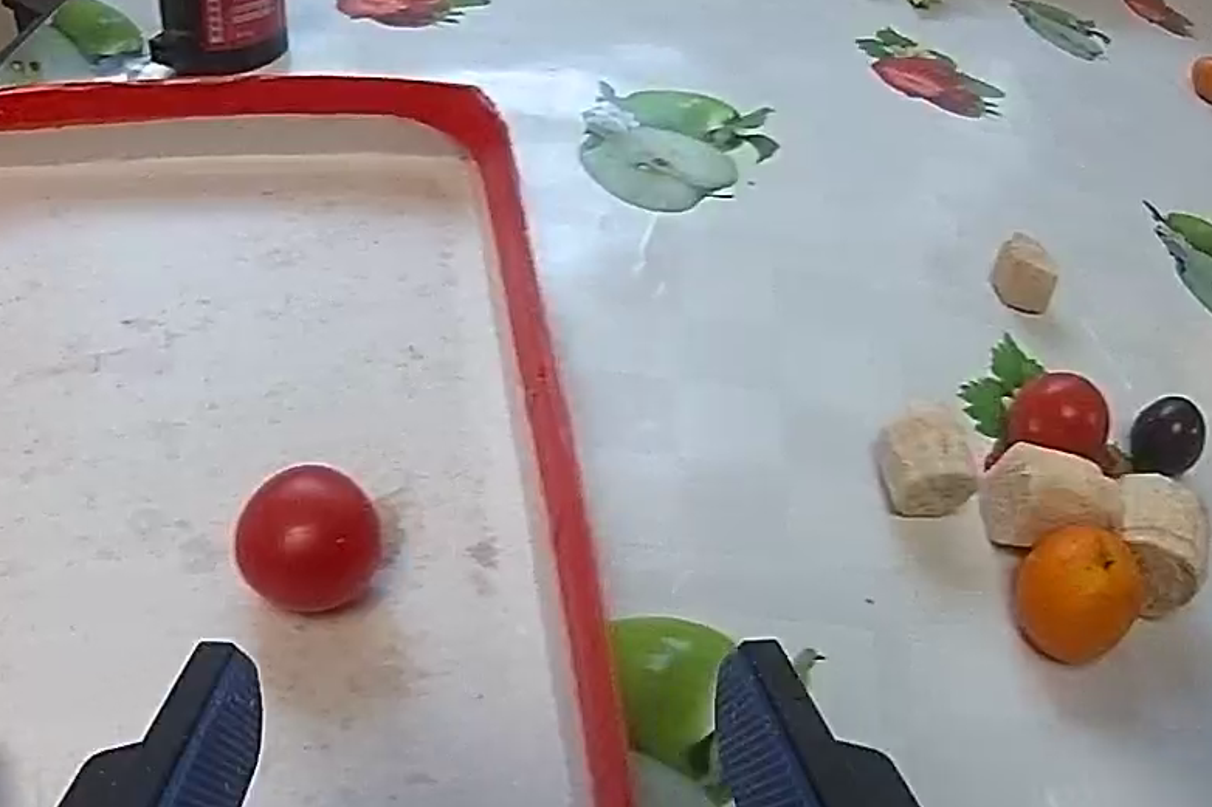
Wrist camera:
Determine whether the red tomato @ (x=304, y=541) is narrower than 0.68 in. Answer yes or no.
no
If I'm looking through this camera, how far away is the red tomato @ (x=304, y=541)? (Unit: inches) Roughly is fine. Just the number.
8
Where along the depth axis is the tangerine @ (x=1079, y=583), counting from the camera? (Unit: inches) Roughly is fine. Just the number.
8
